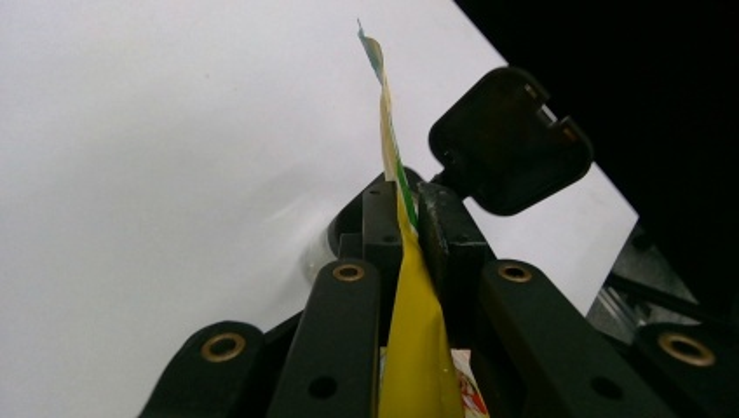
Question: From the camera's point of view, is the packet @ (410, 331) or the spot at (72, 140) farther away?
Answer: The spot at (72, 140) is more distant.

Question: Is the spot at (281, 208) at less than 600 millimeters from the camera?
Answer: Yep.

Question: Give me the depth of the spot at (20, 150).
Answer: 22.7 centimeters, roughly.

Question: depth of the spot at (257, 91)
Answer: About 30.4 centimeters.

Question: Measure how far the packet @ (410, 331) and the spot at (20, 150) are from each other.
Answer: The distance is about 27.3 centimeters.

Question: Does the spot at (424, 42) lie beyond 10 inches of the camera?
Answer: Yep.

